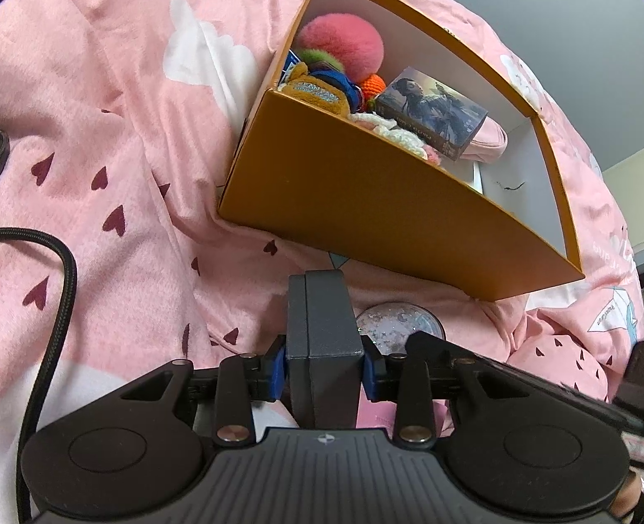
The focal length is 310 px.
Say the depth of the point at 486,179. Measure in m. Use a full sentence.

The z-distance from the camera to the point at 486,179 is 0.350 m.

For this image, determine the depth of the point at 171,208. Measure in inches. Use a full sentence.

The point at 171,208 is at a depth of 7.0 in.

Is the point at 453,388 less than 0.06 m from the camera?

no

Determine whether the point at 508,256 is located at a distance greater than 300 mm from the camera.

no

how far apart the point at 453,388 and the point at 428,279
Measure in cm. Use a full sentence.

In the real scene, the point at 453,388 and the point at 428,279 are separated by 17.8 cm, point to point.

